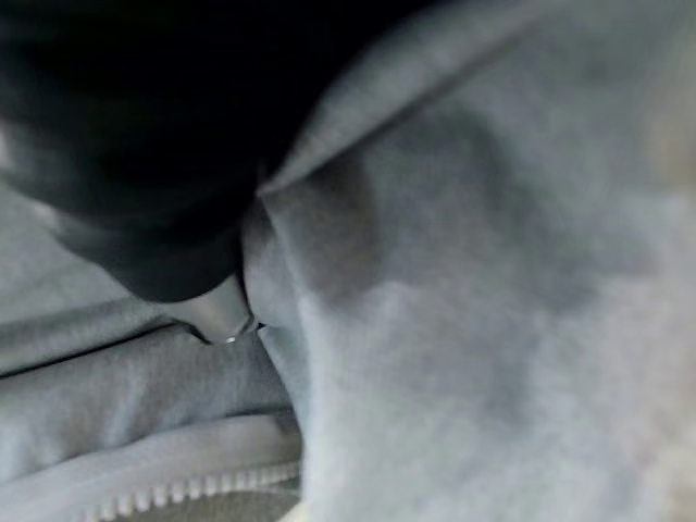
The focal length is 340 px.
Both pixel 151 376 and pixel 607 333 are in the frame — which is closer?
pixel 607 333

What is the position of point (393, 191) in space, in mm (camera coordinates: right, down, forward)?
(13, -18, 71)

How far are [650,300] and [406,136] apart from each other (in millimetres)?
55

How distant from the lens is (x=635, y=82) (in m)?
0.064

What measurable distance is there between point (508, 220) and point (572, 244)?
12 millimetres

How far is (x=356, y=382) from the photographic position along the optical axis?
0.071m

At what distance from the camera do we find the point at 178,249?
0.068m

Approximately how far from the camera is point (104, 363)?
9.5cm

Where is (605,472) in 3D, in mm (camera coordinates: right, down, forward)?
(49, 35, 61)

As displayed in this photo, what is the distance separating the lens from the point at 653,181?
0.217 feet

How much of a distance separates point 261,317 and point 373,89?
2.18 inches

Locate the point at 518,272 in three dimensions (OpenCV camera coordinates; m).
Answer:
(0.036, -0.001, 0.067)

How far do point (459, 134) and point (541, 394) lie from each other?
5.2cm

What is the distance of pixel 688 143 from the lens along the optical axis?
2.53 inches

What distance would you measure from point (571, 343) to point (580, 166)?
0.114 ft

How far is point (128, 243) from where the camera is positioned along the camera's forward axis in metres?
0.064

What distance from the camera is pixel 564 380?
0.211ft

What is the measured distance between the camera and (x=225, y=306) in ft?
0.273

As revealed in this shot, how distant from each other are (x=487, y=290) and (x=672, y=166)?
4.2 centimetres

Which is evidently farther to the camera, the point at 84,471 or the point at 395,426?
the point at 84,471

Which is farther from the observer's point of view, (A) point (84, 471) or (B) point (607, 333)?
(A) point (84, 471)
